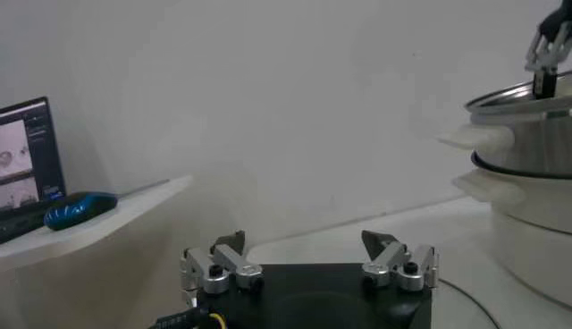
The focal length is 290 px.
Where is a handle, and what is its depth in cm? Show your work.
Location: (483, 186)
Edge pixels: (459, 176), (520, 202)
Size in the image = sqrt((520 - 459)^2 + (202 - 176)^2) = 66 px
Actual size: about 7.7 cm
Depth = focal length * actual size / size in the image = 290 * 7.7 / 66 = 33.8 cm
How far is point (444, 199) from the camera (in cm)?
64.3
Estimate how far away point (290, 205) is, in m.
0.683
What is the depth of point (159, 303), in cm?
77.0
